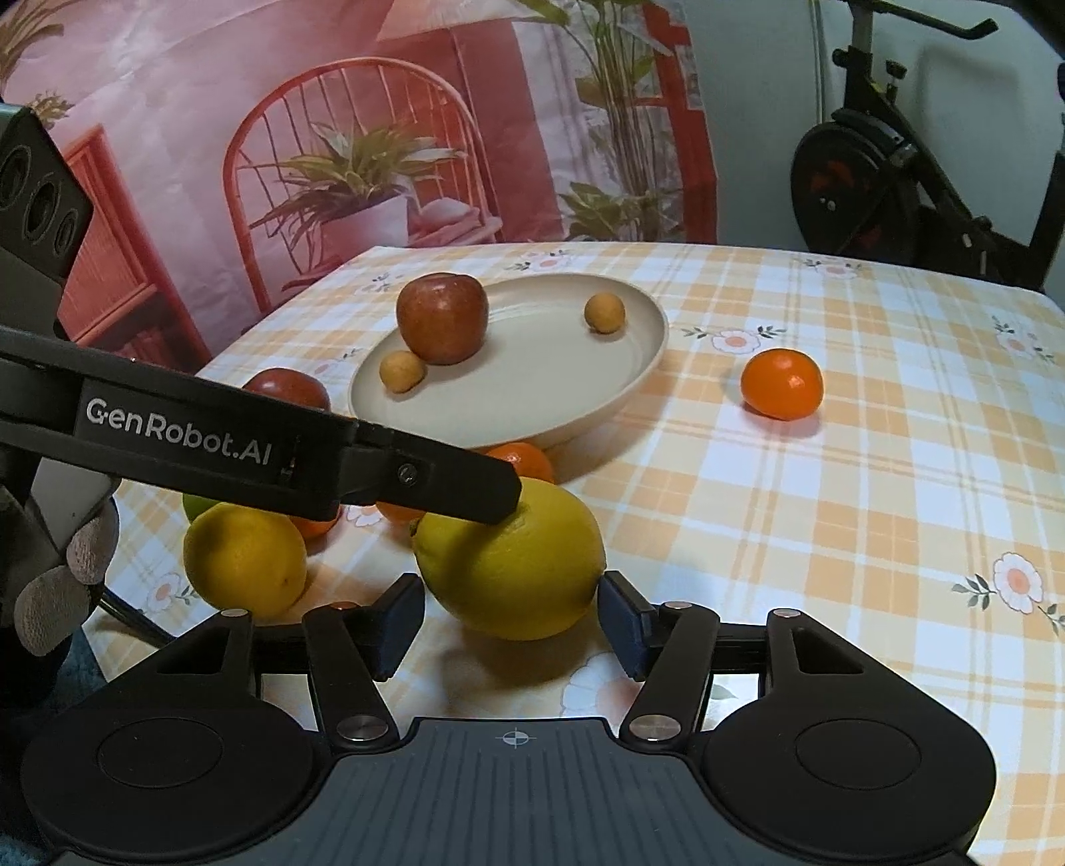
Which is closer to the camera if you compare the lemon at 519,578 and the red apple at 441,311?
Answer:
Looks like the lemon.
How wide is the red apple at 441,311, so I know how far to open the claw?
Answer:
Around 5.9 cm, I'd say.
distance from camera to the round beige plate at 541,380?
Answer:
Its depth is about 29.1 cm.
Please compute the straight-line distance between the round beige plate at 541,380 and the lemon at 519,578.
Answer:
Close to 18.1 cm.
